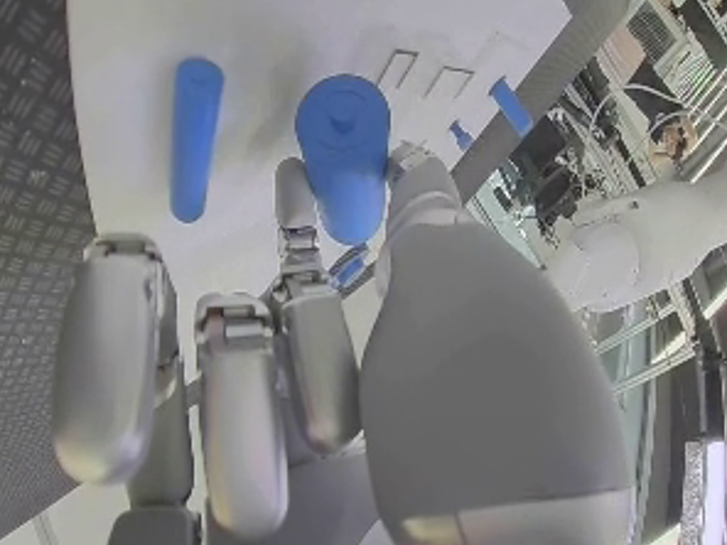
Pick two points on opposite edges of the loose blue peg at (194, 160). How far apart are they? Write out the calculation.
Physical size ≈ 4.9 cm
Edge pixels: (192, 222), (199, 58)
Size in the image = √((199 − 192)² + (222 − 58)²) = 164 px
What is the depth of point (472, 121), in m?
0.31
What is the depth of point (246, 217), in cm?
16.9
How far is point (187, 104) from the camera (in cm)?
7.9
